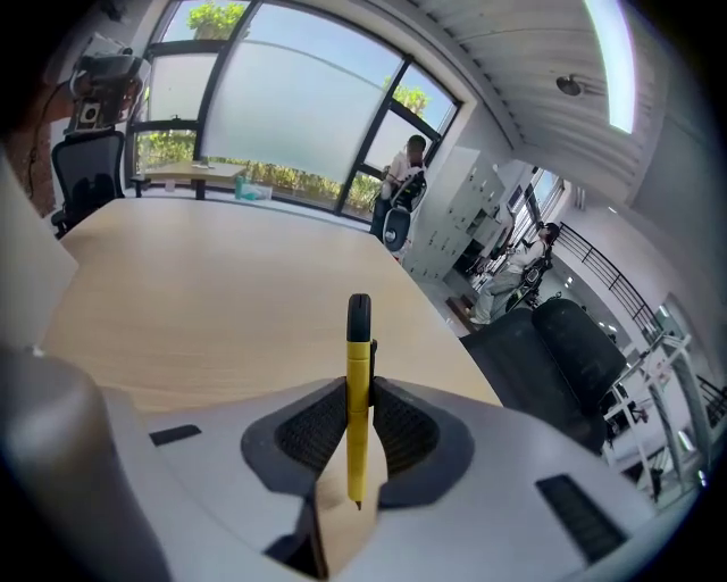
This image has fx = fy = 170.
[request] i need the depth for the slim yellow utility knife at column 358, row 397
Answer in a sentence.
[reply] Its depth is about 9.7 centimetres.
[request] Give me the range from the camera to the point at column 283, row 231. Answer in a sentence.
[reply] That's 42.6 centimetres.
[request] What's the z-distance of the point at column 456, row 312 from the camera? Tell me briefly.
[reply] Approximately 231.9 centimetres.
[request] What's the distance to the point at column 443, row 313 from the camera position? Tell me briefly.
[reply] Around 221.7 centimetres.
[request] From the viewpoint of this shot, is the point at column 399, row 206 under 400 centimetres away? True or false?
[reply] True.
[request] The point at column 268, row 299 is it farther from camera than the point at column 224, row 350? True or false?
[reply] True.
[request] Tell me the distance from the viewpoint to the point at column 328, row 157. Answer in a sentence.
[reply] That's 167.2 centimetres.
